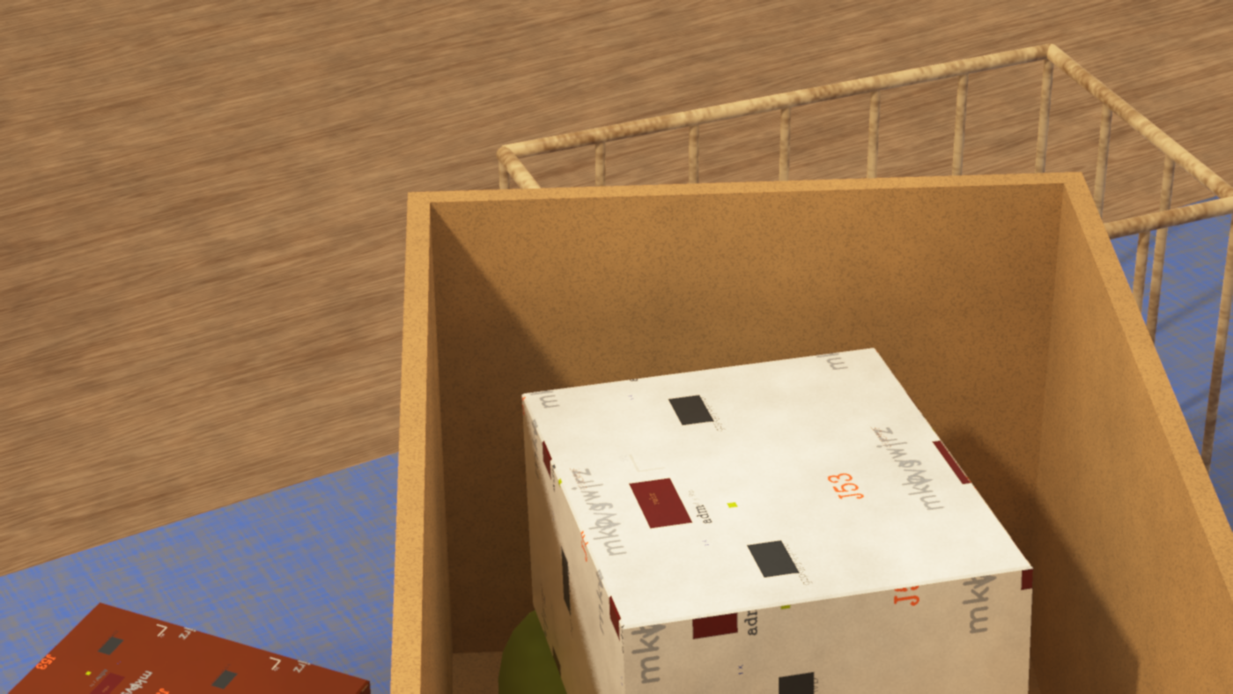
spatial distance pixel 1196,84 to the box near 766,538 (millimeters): 2692
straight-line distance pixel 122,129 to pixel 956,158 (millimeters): 2236
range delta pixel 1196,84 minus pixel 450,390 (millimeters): 2402
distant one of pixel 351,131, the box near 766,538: pixel 351,131
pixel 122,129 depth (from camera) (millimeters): 3382
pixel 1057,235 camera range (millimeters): 1044
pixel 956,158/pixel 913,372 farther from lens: pixel 956,158
